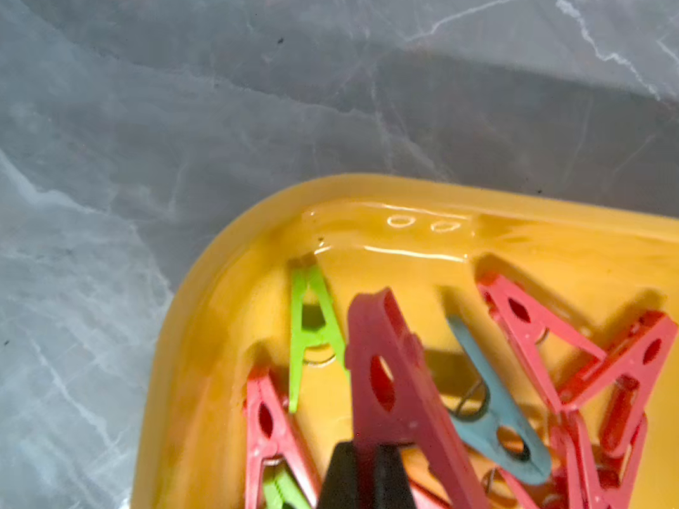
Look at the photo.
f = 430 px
### Measure the straight-line distance from pixel (174,315) to pixel (676,361). Give it in millimeters.
196 mm

### From where this photo was taken, how far away is pixel (574,309)? Give it in millimeters.
171 mm

### Pixel (676,361) vs pixel (174,315): how much deeper into the scene is the first? Give it in millimeters.
67 mm

### How far from the camera would you say pixel (45,204) is? Give it in millimeters.
167 mm

### Say the depth of pixel (78,500). Give it in millimeters.
174 mm

### For this image, determine the depth of pixel (255,2). Give it in millimeters.
165 mm

### Distance of pixel (11,176) from the lens? Give it in millimeters.
166 mm

